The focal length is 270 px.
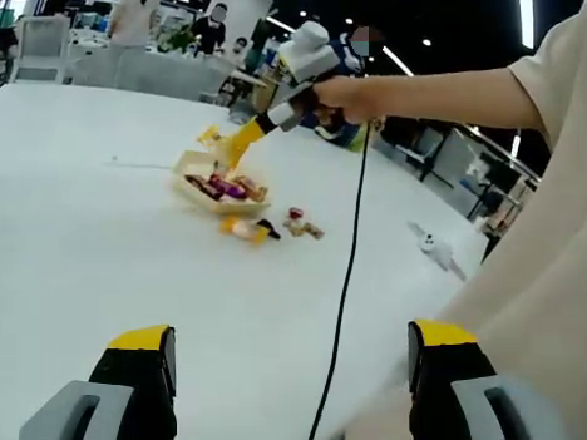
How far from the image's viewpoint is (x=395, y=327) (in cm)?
40.2

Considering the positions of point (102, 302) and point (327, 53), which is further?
point (327, 53)

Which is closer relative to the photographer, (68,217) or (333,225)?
(68,217)

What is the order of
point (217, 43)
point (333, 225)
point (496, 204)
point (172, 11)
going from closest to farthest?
point (333, 225) < point (217, 43) < point (496, 204) < point (172, 11)

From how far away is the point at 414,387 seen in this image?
0.08 metres

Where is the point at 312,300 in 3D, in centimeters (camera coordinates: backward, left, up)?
(-38.2, -2.9, -11.9)

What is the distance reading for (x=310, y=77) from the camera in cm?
31.6

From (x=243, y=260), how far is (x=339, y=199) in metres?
0.44

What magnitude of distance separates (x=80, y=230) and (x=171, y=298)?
0.533ft

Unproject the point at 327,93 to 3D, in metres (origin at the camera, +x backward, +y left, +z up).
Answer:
(-0.320, -0.046, 0.166)

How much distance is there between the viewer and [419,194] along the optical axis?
1.41m

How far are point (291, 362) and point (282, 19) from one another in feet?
20.54

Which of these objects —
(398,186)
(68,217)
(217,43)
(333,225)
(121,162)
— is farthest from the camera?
(217,43)

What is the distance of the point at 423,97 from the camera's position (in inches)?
10.81

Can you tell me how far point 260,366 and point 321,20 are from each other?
6.08m

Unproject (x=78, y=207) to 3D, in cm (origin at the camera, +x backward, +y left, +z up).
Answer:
(-29.8, 31.7, 1.2)

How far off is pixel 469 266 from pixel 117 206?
1.04 m

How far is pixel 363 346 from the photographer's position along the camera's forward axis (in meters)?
0.34

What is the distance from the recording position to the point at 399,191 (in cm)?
121.7

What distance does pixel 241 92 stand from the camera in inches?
141.91

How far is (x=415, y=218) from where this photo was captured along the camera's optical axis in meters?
0.97

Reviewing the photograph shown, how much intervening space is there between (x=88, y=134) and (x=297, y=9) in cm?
585.6

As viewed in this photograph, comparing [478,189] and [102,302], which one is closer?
[102,302]
